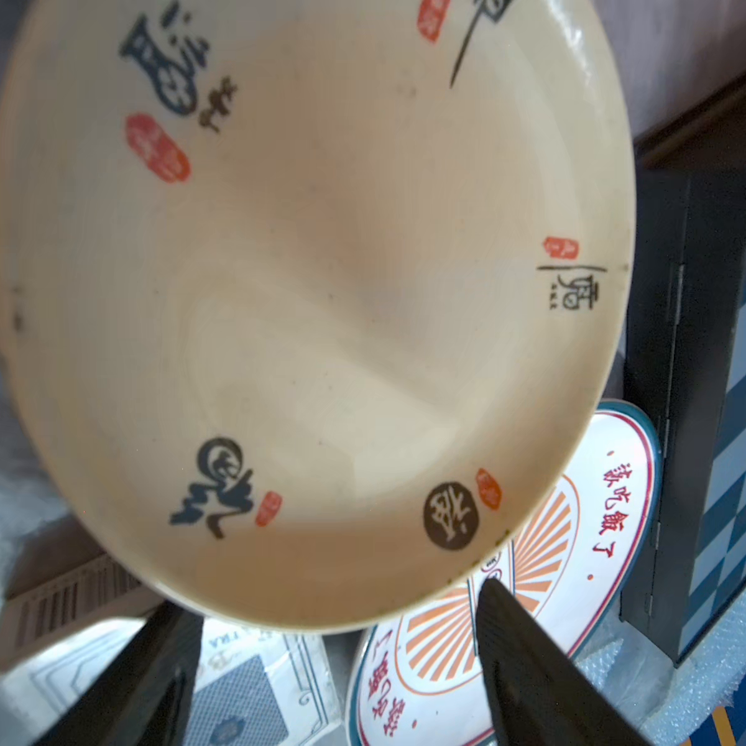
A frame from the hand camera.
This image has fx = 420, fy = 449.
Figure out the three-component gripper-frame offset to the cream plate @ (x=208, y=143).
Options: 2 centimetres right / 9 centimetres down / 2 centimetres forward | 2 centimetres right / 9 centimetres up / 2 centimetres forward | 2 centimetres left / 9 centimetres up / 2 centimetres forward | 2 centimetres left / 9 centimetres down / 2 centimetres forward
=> 2 centimetres left / 9 centimetres up / 2 centimetres forward
